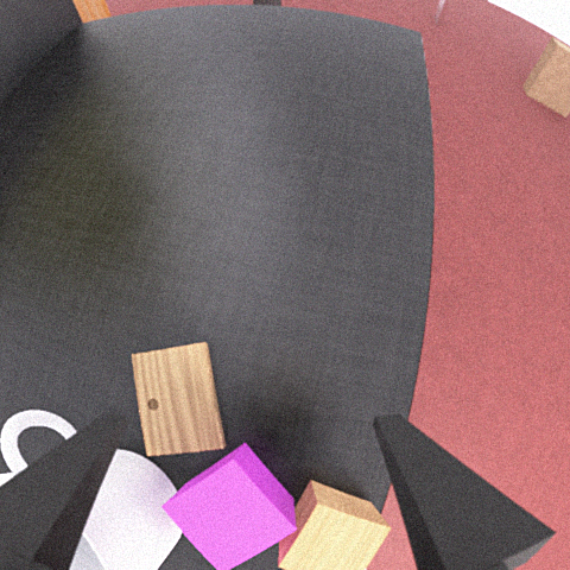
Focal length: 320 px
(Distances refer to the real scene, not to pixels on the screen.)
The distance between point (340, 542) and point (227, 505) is 68 mm.
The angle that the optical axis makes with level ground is 72 degrees.
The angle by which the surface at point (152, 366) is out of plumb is 90 degrees.
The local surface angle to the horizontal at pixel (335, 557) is 0 degrees.
